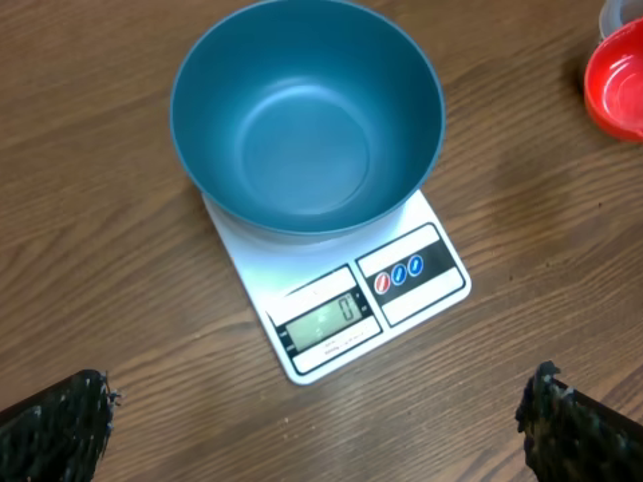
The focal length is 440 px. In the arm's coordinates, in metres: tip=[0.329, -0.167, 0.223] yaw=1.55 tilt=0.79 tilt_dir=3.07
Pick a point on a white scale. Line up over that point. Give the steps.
White scale: at (342, 289)
Going straight down, the gripper lands at: (302, 393)
Gap right in the picture ≈ 0.026 m
Gap up in the picture ≈ 0.073 m
Picture right, in the arm's axes = (cos(yaw), sin(yaw)) = (cos(1.55), sin(1.55)) = (0.021, 1.000)
Picture up, in the arm's axes = (-sin(yaw), cos(yaw)) = (-1.000, 0.021)
Move = gap right × picture right + gap up × picture up = 0.026 × (0.021, 1.000) + 0.073 × (-1.000, 0.021) = (-0.072, 0.028) m
Goal = tip + move = (0.329, -0.167) + (-0.072, 0.028) = (0.257, -0.139) m
Distance to move = √((-0.072)² + 0.028²) = 0.077 m
Lined up already (within 0.02 m)? 0.077 ≥ 0.02, so no
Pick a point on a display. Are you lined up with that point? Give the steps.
Display: at (336, 315)
Going straight down, the gripper lands at: (302, 393)
Gap right in the picture ≈ 0.023 m
Gap up in the picture ≈ 0.053 m
Picture right, in the arm's axes = (cos(yaw), sin(yaw)) = (cos(1.55), sin(1.55)) = (0.021, 1.000)
Picture up, in the arm's axes = (-sin(yaw), cos(yaw)) = (-1.000, 0.021)
Move = gap right × picture right + gap up × picture up = 0.023 × (0.021, 1.000) + 0.053 × (-1.000, 0.021) = (-0.053, 0.024) m
Goal = tip + move = (0.329, -0.167) + (-0.053, 0.024) = (0.276, -0.143) m
Distance to move = √((-0.053)² + 0.024²) = 0.058 m
Lined up (within 0.02 m)? 0.058 ≥ 0.02, so no
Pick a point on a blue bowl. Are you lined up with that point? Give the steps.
Blue bowl: at (310, 106)
Going straight down, the gripper lands at: (302, 393)
Gap right in the picture ≈ 0.000 m
Gap up in the picture ≈ 0.210 m
Picture right, in the arm's axes = (cos(yaw), sin(yaw)) = (cos(1.55), sin(1.55)) = (0.021, 1.000)
Picture up, in the arm's axes = (-sin(yaw), cos(yaw)) = (-1.000, 0.021)
Move = gap right × picture right + gap up × picture up = 0.000 × (0.021, 1.000) + 0.210 × (-1.000, 0.021) = (-0.210, 0.004) m
Goal = tip + move = (0.329, -0.167) + (-0.210, 0.004) = (0.119, -0.163) m
Distance to move = √((-0.210)² + 0.004²) = 0.210 m
Lined up (within 0.02 m)? 0.210 ≥ 0.02, so no
